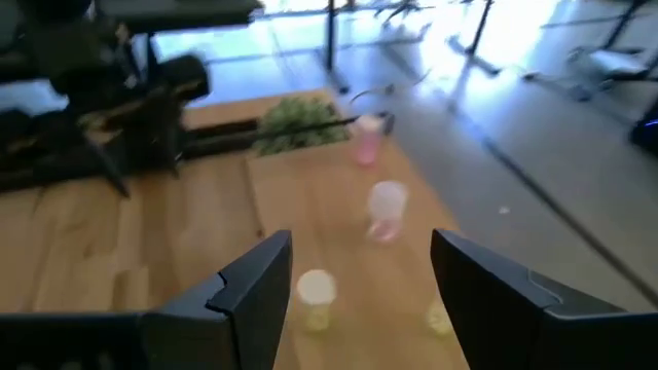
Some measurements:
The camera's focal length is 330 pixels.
Operator: How far into the scene is pixel [524, 63], counting from the camera?
[a] 82.0 cm [b] 153.3 cm [c] 286.4 cm [d] 43.9 cm
Robot: c
Operator: Kindly provide the distance between pixel [62, 258] and pixel [343, 63].
[a] 485.4 cm [b] 918.8 cm [c] 135.5 cm [d] 256.5 cm
Robot: d
Operator: Please tell me the depth of pixel [124, 216] as seen from the camera.
[a] 52.4 cm [b] 73.9 cm [c] 37.2 cm [d] 26.4 cm
Robot: a
Operator: Which is nearest the camera out of pixel [62, 258] and pixel [345, 246]?
[a] pixel [62, 258] [b] pixel [345, 246]
Robot: b
Operator: how far is it pixel [524, 63] to pixel [34, 159]
[a] 204.6 cm [b] 331.1 cm
Robot: b
Operator: Pixel [199, 173] is how far from the camera?
[a] 59.9 cm [b] 127.5 cm [c] 578.1 cm [d] 271.5 cm
Robot: a
